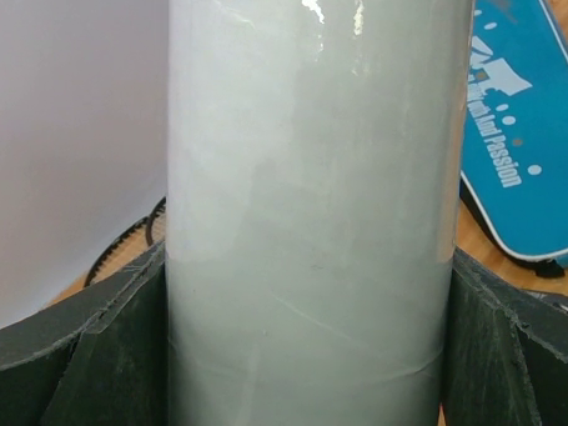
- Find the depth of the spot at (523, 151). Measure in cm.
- about 45.5 centimeters
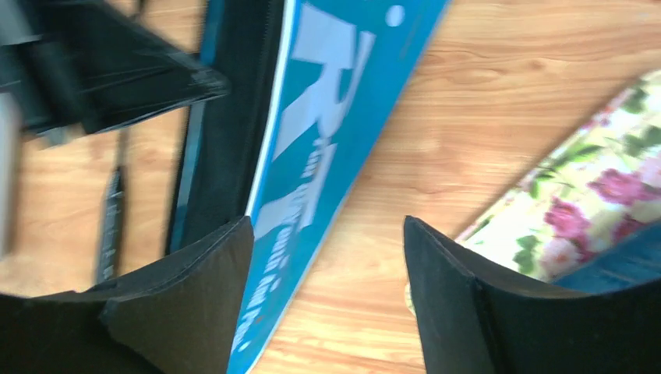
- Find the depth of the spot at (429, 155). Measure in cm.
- about 32.8 centimeters
